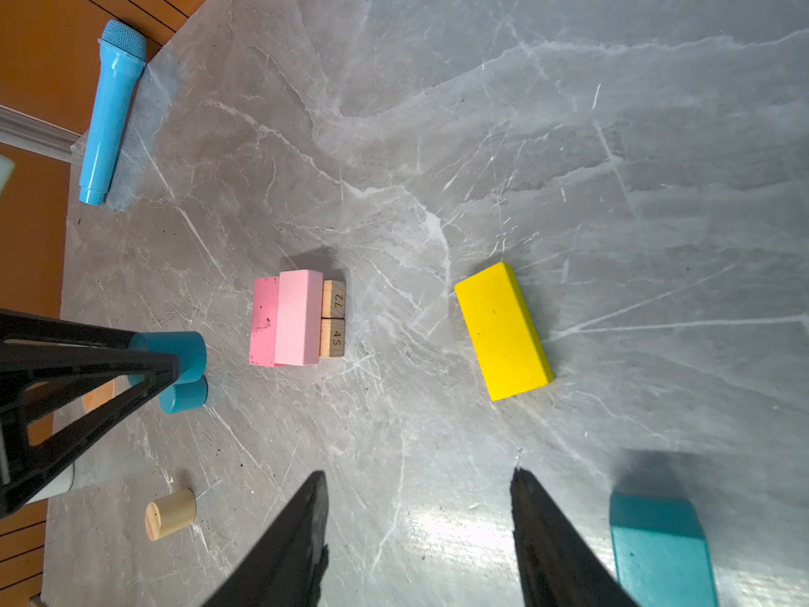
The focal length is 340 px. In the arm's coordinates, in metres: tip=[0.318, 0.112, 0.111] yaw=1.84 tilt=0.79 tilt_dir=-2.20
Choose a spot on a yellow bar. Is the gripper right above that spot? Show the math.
Yellow bar: at (513, 363)
Where the gripper would land: (516, 417)
Error right in the picture ≈ 0.005 m
Error up in the picture ≈ 0.028 m
Picture right, in the arm's axes = (cos(yaw), sin(yaw)) = (cos(1.84), sin(1.84)) = (-0.266, 0.964)
Picture up, in the arm's axes = (-sin(yaw), cos(yaw)) = (-0.964, -0.266)
Move = error right · picture right + error up · picture up = 0.005 · (-0.266, 0.964) + 0.028 · (-0.964, -0.266) = (-0.028, -0.003) m
Target = tip + move = (0.318, 0.112) + (-0.028, -0.003) = (0.290, 0.109) m
Length of the move = √((-0.028)² + (-0.003)²) = 0.028 m
Lined up (within 0.02 m)? 0.028 ≥ 0.02, so no
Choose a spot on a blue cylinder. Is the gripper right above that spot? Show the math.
Blue cylinder: at (183, 344)
Where the gripper would land: (516, 417)
Error right in the picture ≈ -0.175 m
Error up in the picture ≈ 0.036 m
Picture right, in the arm's axes = (cos(yaw), sin(yaw)) = (cos(1.84), sin(1.84)) = (-0.266, 0.964)
Picture up, in the arm's axes = (-sin(yaw), cos(yaw)) = (-0.964, -0.266)
Move = error right · picture right + error up · picture up = -0.175 · (-0.266, 0.964) + 0.036 · (-0.964, -0.266) = (0.012, -0.178) m
Target = tip + move = (0.318, 0.112) + (0.012, -0.178) = (0.330, -0.066) m
Length of the move = √(0.012² + (-0.178)²) = 0.178 m
Lined up (within 0.02 m)? 0.178 ≥ 0.02, so no
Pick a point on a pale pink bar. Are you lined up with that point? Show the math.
Pale pink bar: at (301, 283)
Where the gripper would land: (516, 417)
Error right in the picture ≈ -0.133 m
Error up in the picture ≈ 0.074 m
Picture right, in the arm's axes = (cos(yaw), sin(yaw)) = (cos(1.84), sin(1.84)) = (-0.266, 0.964)
Picture up, in the arm's axes = (-sin(yaw), cos(yaw)) = (-0.964, -0.266)
Move = error right · picture right + error up · picture up = -0.133 · (-0.266, 0.964) + 0.074 · (-0.964, -0.266) = (-0.036, -0.148) m
Target = tip + move = (0.318, 0.112) + (-0.036, -0.148) = (0.282, -0.036) m
Length of the move = √((-0.036)² + (-0.148)²) = 0.152 m
Lined up (within 0.02 m)? 0.152 ≥ 0.02, so no
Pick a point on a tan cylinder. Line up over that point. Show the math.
Tan cylinder: at (170, 513)
Where the gripper would land: (516, 417)
Error right in the picture ≈ -0.309 m
Error up in the picture ≈ -0.107 m
Picture right, in the arm's axes = (cos(yaw), sin(yaw)) = (cos(1.84), sin(1.84)) = (-0.266, 0.964)
Picture up, in the arm's axes = (-sin(yaw), cos(yaw)) = (-0.964, -0.266)
Move = error right · picture right + error up · picture up = -0.309 · (-0.266, 0.964) + (-0.107) · (-0.964, -0.266) = (0.185, -0.269) m
Target = tip + move = (0.318, 0.112) + (0.185, -0.269) = (0.503, -0.157) m
Length of the move = √(0.185² + (-0.269)²) = 0.326 m
Lined up to begin with (within 0.02 m)? 0.326 ≥ 0.02, so no
